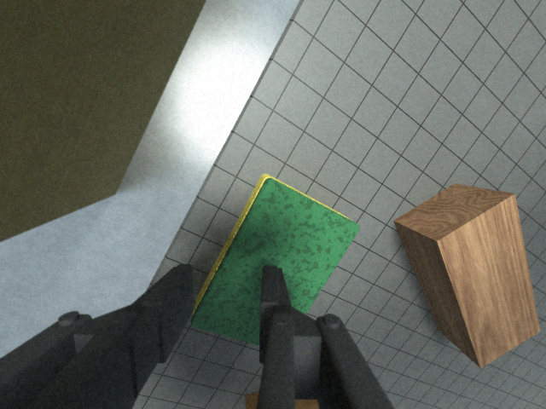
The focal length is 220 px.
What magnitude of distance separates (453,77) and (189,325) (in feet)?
0.78

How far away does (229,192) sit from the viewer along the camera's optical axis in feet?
0.43

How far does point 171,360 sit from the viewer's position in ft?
0.52

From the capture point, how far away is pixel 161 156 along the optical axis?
88.9 cm

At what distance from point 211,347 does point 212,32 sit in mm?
1001

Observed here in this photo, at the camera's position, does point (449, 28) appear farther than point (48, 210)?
No

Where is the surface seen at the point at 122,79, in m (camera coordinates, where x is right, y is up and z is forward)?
(-0.388, 0.322, 0.564)

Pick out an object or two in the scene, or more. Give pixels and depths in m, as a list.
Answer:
- sponge [280,242]: 0.120 m
- block [473,269]: 0.134 m

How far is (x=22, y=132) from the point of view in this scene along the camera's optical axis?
380mm

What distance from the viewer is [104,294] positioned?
1.00 metres

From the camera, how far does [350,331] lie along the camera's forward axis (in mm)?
178

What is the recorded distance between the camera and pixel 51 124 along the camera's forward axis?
1.407 ft

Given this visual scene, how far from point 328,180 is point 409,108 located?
6.7cm

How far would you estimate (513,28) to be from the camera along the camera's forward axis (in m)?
0.14

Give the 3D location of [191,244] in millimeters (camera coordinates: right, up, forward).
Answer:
(-51, -25, 137)

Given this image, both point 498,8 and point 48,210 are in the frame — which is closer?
point 498,8

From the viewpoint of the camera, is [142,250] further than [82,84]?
Yes

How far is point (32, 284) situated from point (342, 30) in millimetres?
1407
